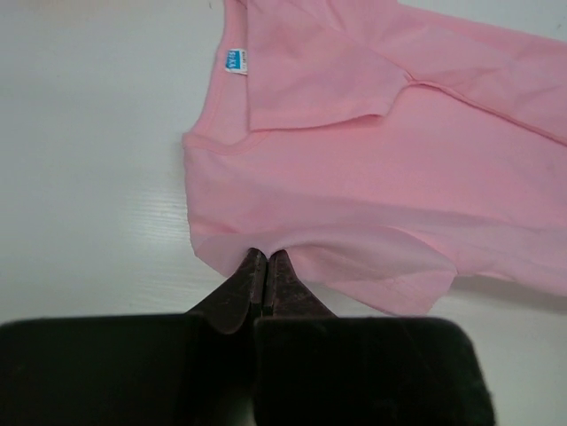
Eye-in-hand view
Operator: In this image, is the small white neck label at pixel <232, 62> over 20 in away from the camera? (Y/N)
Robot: N
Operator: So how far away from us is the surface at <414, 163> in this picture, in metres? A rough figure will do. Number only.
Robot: 0.32
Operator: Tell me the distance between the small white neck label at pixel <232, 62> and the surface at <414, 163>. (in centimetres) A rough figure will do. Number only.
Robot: 20
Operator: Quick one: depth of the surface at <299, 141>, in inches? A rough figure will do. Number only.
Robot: 13
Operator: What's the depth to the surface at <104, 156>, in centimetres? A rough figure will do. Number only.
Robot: 31
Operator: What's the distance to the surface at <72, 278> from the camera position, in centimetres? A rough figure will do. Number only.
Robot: 29
